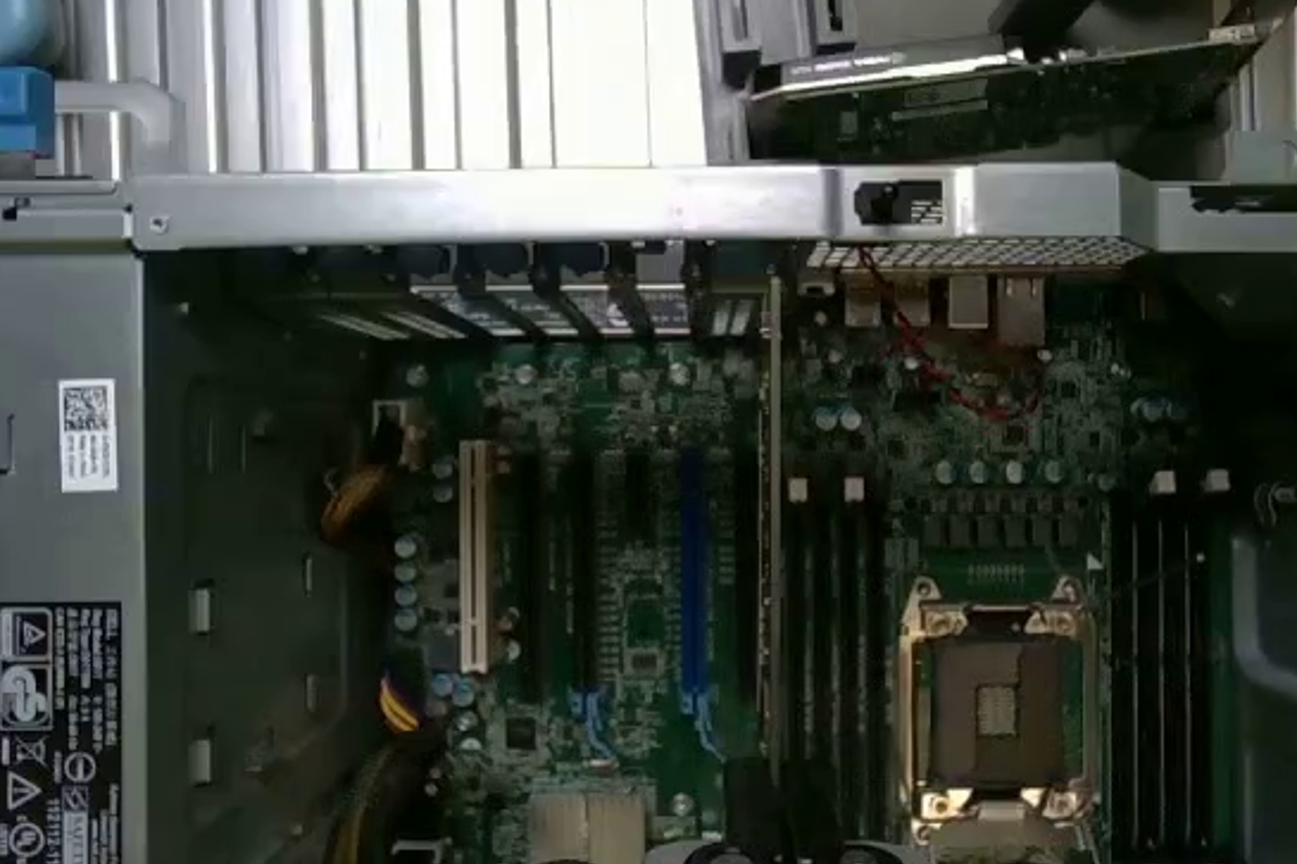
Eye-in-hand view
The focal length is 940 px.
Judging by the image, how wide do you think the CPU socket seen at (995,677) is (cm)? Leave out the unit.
7.8
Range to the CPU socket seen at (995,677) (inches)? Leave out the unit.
14.2
